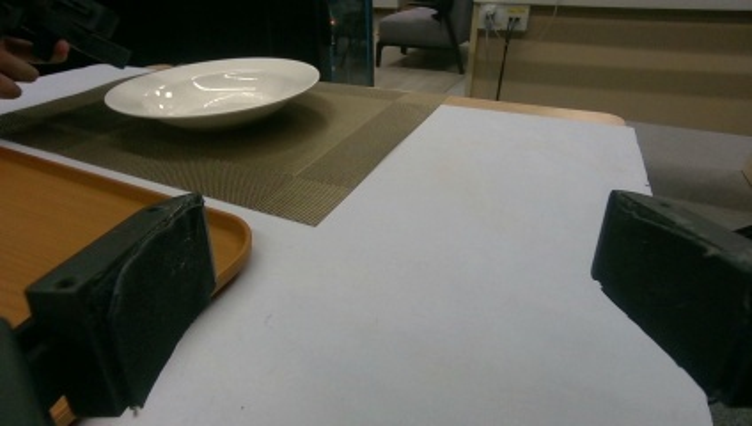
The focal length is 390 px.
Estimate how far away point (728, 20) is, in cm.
111.1
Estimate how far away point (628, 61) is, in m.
1.241
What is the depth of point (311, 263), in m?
0.215
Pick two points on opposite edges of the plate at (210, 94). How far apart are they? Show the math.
Actual size ~ 18.3 cm
Edge pixels: (111, 106), (312, 84)
Size in pixels = sqrt((312 - 111)**2 + (106 - 84)**2) = 202 px
